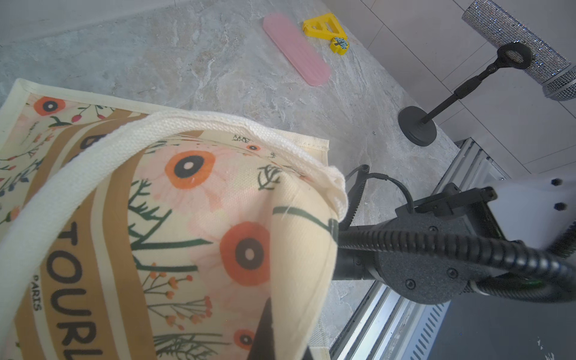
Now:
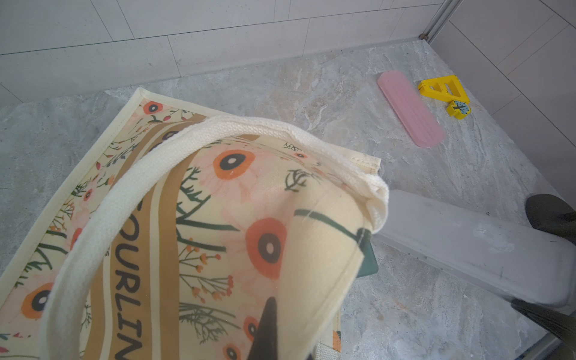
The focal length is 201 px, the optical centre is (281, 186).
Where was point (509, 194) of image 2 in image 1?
[386, 112]
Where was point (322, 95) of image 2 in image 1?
[208, 48]
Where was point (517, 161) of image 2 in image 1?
[389, 84]
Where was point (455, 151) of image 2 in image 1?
[343, 84]
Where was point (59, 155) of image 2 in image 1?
out of view
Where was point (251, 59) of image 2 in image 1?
[104, 13]
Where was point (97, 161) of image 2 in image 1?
out of view
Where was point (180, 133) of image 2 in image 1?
moved
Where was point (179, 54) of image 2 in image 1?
out of view
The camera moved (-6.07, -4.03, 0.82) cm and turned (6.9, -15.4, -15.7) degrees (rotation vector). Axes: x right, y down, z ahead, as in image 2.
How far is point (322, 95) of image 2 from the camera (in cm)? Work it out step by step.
In image 1: (208, 48)
Lens distortion: small, but non-square pixels can throw off triangulation
Depth by eye ≈ 48.6 cm
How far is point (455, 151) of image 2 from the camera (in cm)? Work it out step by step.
In image 1: (343, 84)
Lens distortion: small, but non-square pixels can throw off triangulation
Depth by eye ≈ 47.7 cm
